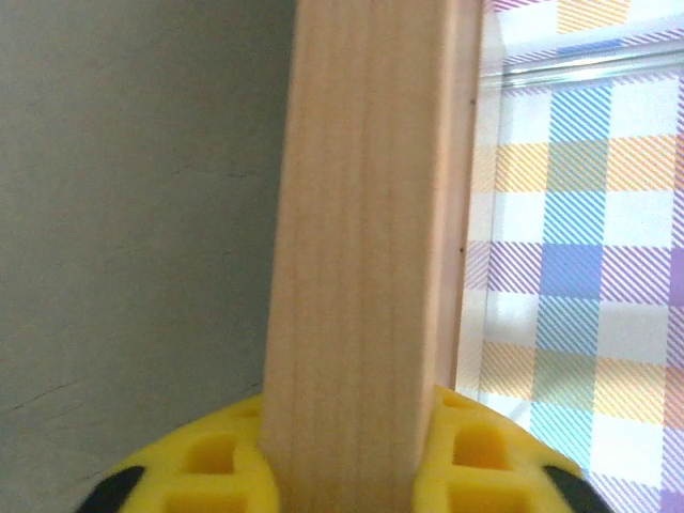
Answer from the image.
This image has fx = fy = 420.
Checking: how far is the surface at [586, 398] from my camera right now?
Approximately 0.646 m.
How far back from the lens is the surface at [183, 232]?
Somewhere near 0.126 m.
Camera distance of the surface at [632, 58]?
About 0.652 m.
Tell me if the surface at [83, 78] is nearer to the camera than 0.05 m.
No.
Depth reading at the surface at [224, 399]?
The surface at [224, 399] sits about 0.147 m away.
